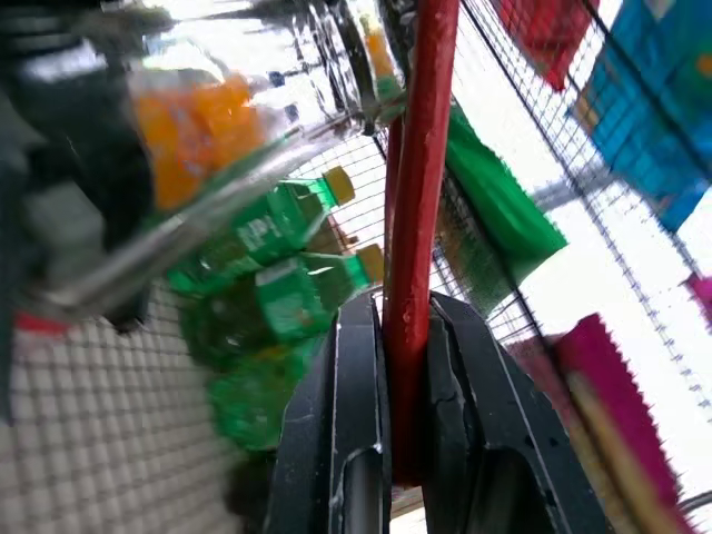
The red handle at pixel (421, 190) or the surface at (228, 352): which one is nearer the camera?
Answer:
The red handle at pixel (421, 190)
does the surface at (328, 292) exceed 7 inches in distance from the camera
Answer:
Yes
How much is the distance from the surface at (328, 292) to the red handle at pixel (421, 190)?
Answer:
Approximately 28.4 centimetres
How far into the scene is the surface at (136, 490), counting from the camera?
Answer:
Approximately 22.9 centimetres
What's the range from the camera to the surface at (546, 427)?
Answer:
Approximately 6.2 centimetres
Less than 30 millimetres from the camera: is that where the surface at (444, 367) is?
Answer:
No
